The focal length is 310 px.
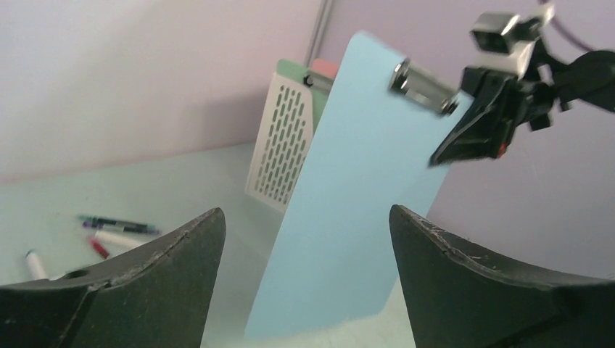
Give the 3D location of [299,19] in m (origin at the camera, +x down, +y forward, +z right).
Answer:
(-0.425, 0.851, -0.028)

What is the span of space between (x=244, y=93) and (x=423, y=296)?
80.2 cm

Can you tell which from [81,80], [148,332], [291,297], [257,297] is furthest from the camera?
[81,80]

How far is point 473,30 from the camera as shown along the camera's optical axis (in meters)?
0.35

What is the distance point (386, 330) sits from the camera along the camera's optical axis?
19.37 inches

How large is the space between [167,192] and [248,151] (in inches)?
11.89

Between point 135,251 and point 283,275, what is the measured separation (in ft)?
0.77

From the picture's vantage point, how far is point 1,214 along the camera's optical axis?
0.46 metres

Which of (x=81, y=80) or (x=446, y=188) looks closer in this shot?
(x=81, y=80)

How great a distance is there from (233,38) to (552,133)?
730mm

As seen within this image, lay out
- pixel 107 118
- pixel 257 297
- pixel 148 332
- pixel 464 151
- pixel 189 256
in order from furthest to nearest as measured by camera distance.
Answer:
1. pixel 107 118
2. pixel 464 151
3. pixel 257 297
4. pixel 189 256
5. pixel 148 332

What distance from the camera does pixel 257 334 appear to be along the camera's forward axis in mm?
326

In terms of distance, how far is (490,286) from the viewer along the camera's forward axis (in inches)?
2.61

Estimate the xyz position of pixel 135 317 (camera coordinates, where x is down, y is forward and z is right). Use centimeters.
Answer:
(3.4, 7.3, -4.1)

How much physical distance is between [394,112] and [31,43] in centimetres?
53.7

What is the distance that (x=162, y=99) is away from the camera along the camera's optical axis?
66.2cm

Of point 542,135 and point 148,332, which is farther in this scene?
point 542,135

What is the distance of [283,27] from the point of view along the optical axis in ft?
2.70

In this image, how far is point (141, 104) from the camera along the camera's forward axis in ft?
2.07

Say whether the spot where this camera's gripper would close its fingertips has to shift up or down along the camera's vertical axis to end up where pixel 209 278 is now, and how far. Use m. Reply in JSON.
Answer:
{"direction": "down", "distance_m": 0.024}

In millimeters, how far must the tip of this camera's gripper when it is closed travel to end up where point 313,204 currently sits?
148

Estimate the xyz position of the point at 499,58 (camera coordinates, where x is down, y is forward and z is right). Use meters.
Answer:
(-0.133, 0.353, 0.217)

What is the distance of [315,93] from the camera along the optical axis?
55.9cm

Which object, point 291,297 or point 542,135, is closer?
point 291,297

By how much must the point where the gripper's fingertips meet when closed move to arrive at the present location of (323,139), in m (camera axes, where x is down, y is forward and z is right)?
(-0.049, 0.128, 0.014)

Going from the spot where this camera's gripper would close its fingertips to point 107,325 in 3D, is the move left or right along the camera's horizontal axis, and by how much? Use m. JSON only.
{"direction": "left", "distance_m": 0.040}

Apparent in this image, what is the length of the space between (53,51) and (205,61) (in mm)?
279
